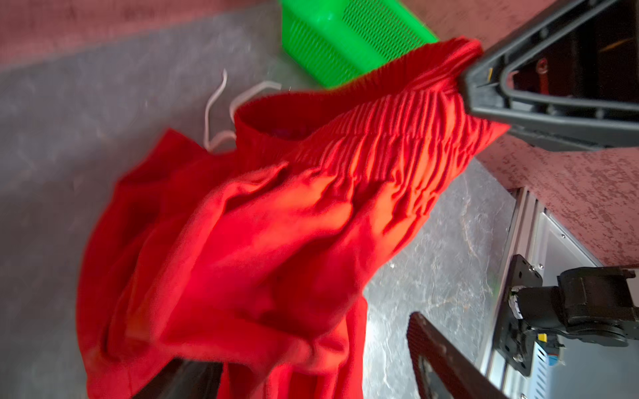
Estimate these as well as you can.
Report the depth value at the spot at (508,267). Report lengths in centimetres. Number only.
44.8
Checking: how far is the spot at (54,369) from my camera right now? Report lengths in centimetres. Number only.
19.6
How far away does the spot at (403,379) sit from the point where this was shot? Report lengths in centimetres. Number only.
29.8
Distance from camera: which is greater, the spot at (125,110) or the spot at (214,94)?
spot at (214,94)
